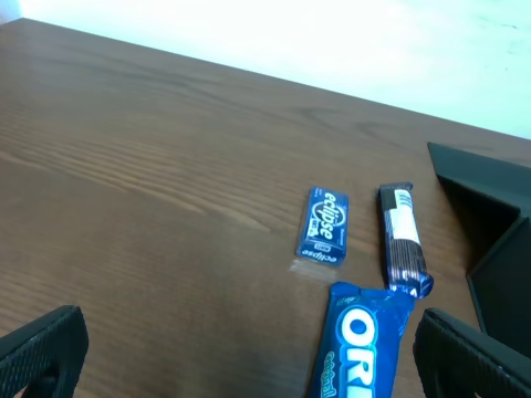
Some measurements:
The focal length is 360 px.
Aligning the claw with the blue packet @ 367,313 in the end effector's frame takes 78 mm right and 97 mm down.
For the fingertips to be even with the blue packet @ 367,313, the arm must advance 107 mm.
